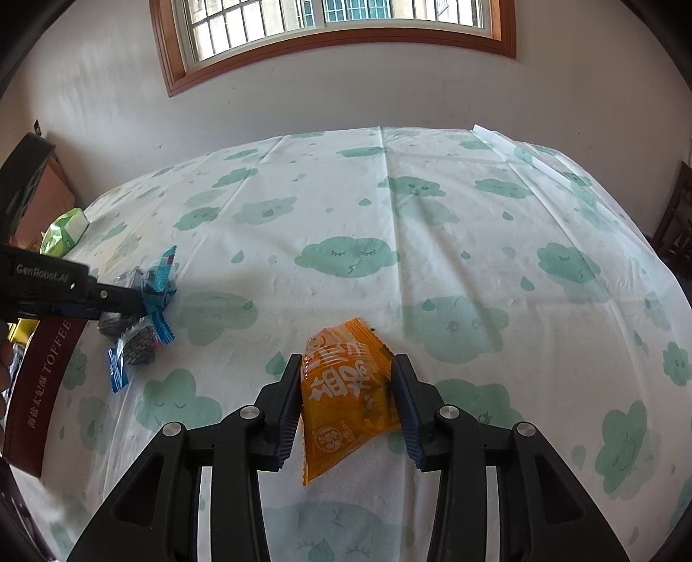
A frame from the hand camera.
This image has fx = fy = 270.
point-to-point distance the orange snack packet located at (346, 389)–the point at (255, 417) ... 0.035 m.
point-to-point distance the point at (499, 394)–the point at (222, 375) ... 0.150 m.
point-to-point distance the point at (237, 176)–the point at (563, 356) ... 0.400 m.
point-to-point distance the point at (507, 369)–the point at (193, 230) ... 0.299 m.
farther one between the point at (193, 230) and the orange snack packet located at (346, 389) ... The point at (193, 230).
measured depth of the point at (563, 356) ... 0.116 m.
